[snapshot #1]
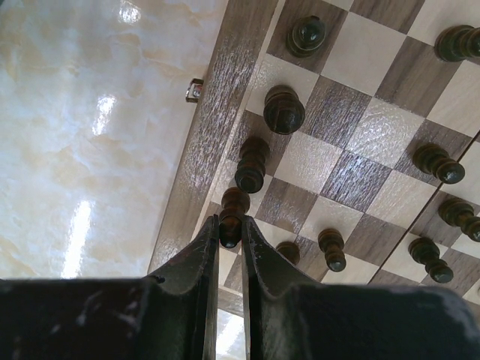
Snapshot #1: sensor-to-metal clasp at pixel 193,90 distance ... 16.6 centimeters
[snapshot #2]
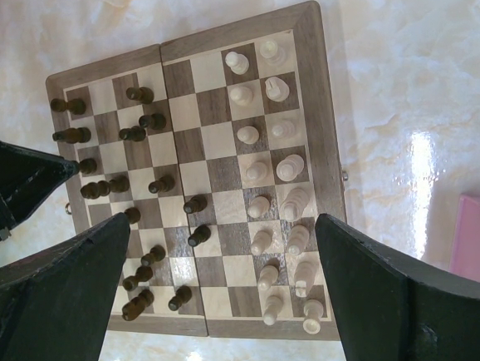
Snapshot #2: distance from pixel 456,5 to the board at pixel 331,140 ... 13.9 centimeters
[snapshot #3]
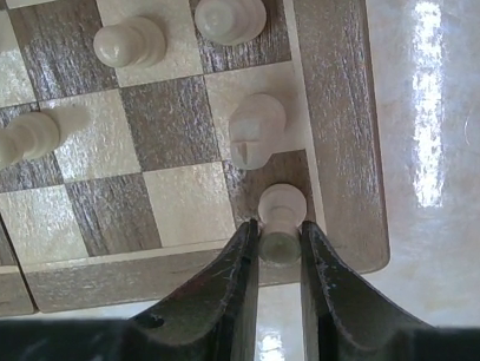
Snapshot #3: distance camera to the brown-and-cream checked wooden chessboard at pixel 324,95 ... 15.3 centimeters
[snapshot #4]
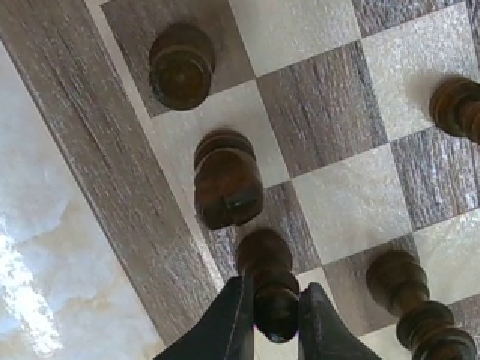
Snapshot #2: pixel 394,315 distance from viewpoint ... 8.2 centimeters
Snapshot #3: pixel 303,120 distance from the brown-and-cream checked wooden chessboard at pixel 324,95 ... 1.1 centimeters
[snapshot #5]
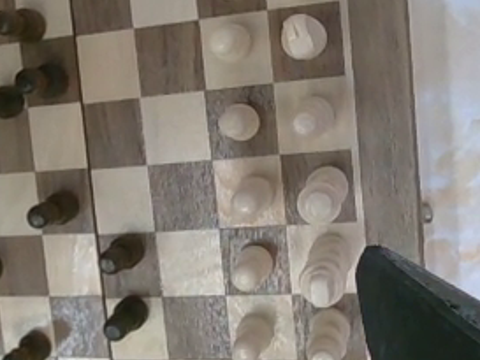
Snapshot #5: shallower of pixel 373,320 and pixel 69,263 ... Pixel 373,320
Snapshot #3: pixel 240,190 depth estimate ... 16.9 centimeters
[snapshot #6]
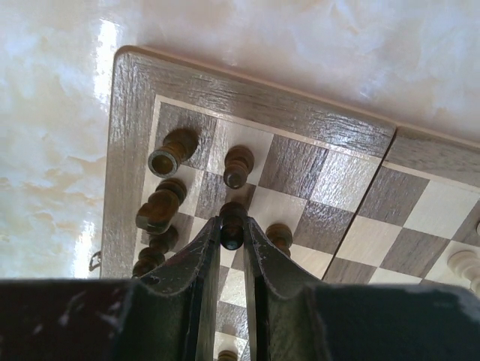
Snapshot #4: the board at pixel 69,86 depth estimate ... 15.7 centimeters
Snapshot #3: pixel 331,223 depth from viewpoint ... 16.9 centimeters
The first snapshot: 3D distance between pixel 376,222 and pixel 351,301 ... 16.2 centimeters
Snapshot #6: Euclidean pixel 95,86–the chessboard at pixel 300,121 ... 12.2 centimeters
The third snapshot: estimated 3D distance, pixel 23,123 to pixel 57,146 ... 1.4 centimeters
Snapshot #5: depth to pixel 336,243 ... 29.4 centimeters
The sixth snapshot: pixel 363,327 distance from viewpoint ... 3.1 centimeters
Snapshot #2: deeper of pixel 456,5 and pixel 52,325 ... Pixel 456,5
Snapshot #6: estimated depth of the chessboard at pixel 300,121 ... 14.7 centimeters
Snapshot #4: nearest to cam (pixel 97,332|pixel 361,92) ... Pixel 361,92
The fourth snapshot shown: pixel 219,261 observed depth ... 17.7 centimeters
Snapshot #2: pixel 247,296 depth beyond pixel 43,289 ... 23.1 centimeters
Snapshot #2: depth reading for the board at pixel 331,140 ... 26.8 centimeters
